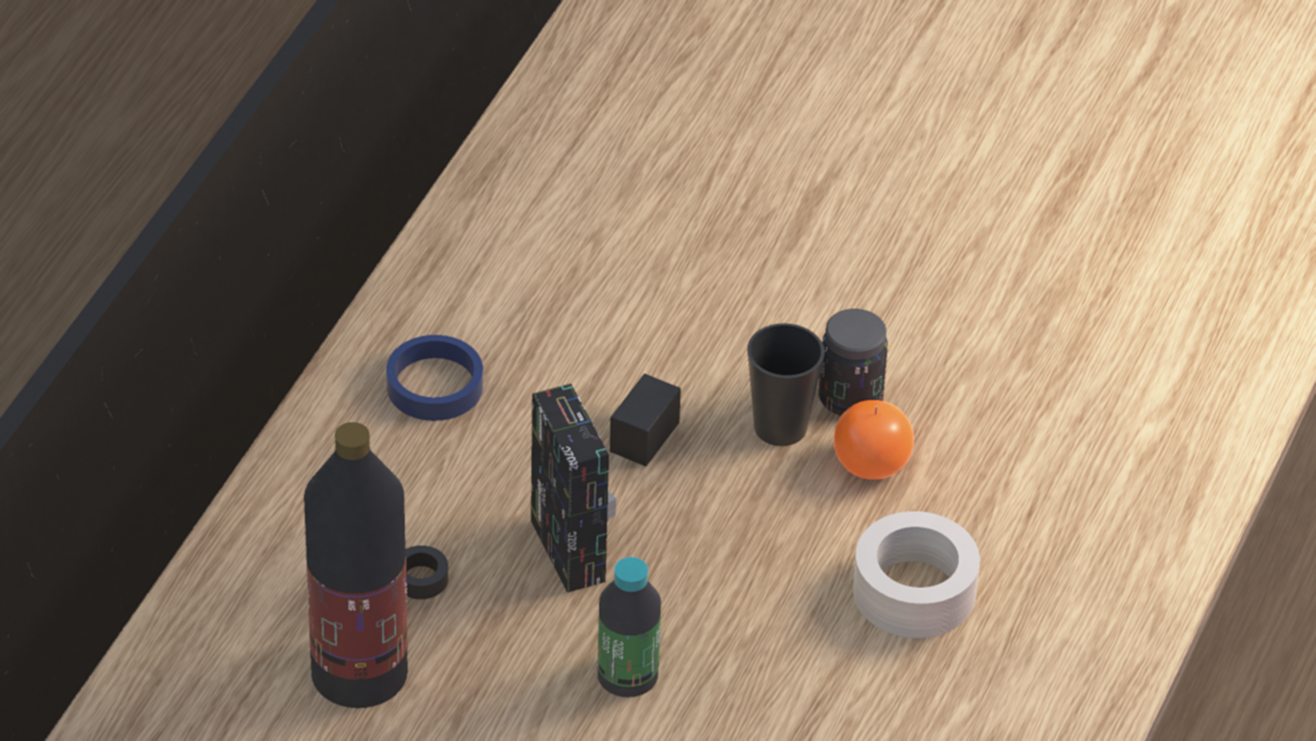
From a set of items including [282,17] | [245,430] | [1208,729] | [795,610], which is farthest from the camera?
[282,17]

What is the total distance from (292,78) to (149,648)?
626 millimetres

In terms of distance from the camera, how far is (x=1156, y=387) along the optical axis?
14.567ft

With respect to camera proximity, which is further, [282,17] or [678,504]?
[282,17]

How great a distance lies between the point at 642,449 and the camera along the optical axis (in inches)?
170.60

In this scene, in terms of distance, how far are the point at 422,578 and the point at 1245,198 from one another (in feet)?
3.23

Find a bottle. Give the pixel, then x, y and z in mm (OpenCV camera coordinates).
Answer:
(629, 631), at (-26, 233, 4081)

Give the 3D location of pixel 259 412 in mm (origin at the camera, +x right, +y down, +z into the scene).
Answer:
(-407, 43, 4675)

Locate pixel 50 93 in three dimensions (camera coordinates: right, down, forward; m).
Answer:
(-0.803, -0.366, 6.045)

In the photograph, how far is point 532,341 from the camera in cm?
446.2

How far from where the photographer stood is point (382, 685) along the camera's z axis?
411.6cm

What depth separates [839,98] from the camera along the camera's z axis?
472.3 cm

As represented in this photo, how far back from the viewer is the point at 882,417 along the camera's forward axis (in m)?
4.31

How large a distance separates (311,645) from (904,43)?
106.1cm

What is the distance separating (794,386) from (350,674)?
0.52 meters

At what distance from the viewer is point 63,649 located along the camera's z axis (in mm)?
4372

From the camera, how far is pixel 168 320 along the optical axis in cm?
436.4

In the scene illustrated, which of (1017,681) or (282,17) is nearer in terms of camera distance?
(1017,681)
